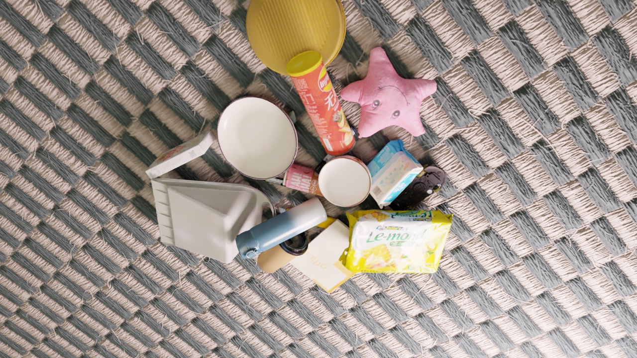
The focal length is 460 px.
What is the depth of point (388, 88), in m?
0.899
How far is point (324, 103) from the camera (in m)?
0.876
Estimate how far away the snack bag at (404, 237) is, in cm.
104.8
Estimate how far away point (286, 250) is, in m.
1.105
